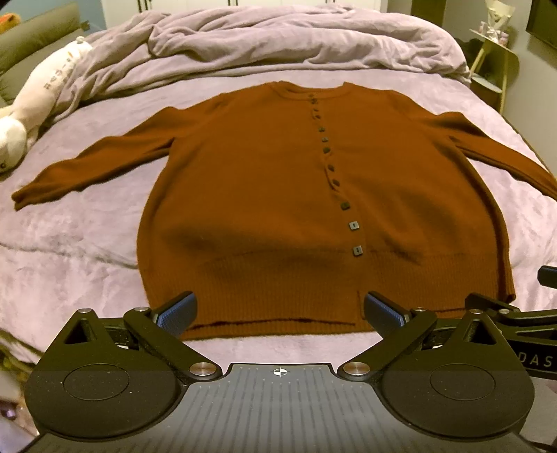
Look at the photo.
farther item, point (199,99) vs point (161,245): point (199,99)
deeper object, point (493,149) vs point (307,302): point (493,149)
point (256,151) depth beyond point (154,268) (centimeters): 11.7
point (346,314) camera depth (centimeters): 23.9
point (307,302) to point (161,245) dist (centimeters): 17.5
